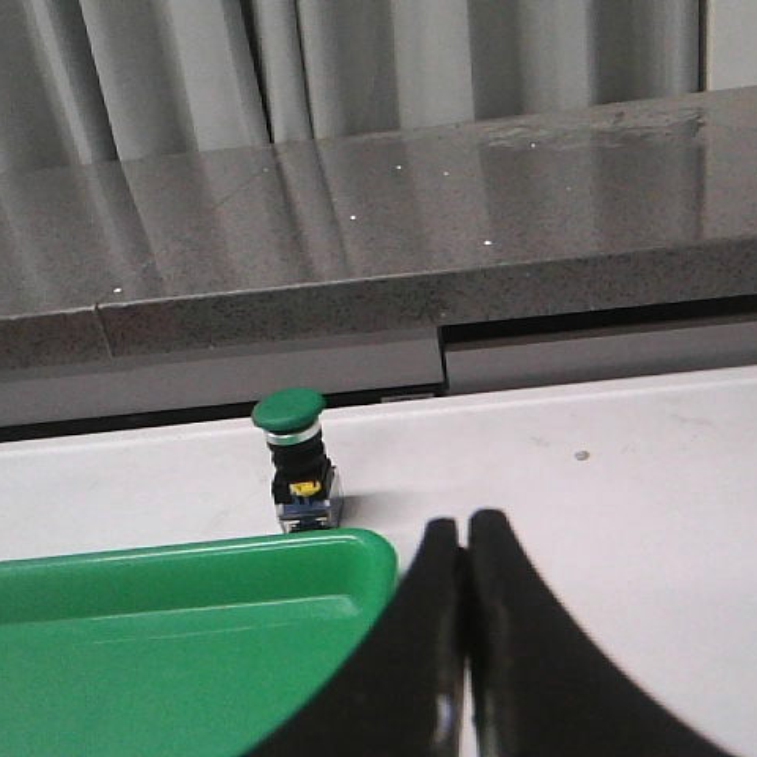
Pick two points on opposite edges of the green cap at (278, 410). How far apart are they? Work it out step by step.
Physical span ≈ 3.6 cm
Opposite edges: (253, 410), (320, 410)
Apparent span = 320 - 253 = 67 px
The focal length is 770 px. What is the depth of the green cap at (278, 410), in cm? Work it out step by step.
Depth = focal length * physical span / apparent span = 770 * 3.6 / 67 = 41.4 cm
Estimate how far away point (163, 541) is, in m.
0.443
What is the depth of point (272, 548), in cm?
38.4
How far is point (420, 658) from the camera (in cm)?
7.6
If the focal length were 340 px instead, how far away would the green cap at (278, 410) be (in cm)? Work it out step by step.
Depth = focal length * physical span / apparent span = 340 * 3.6 / 67 = 18.3 cm
